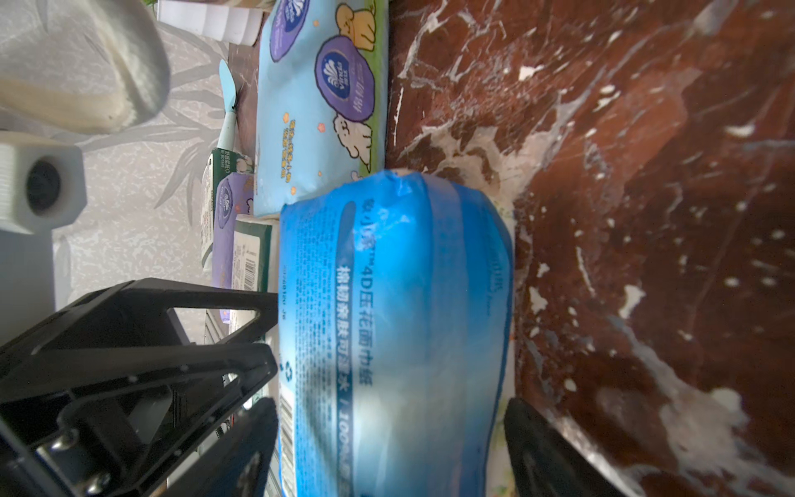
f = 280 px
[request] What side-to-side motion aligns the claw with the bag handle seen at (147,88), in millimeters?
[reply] left by 79 mm
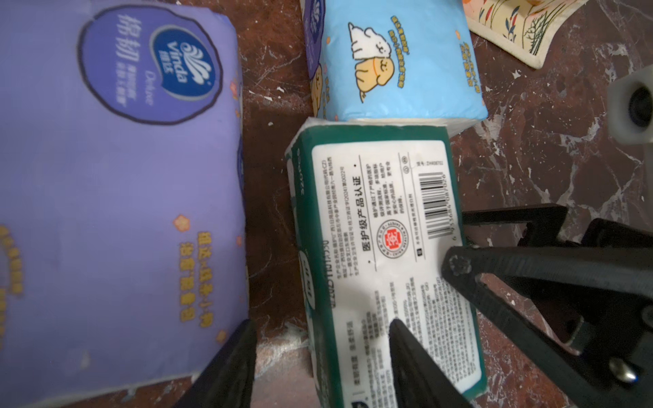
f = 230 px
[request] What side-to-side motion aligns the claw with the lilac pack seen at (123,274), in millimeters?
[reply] left by 67 mm
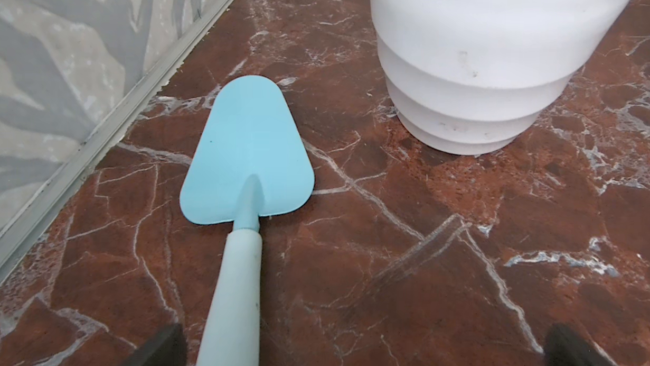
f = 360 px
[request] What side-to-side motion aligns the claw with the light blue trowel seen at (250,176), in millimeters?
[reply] left by 68 mm
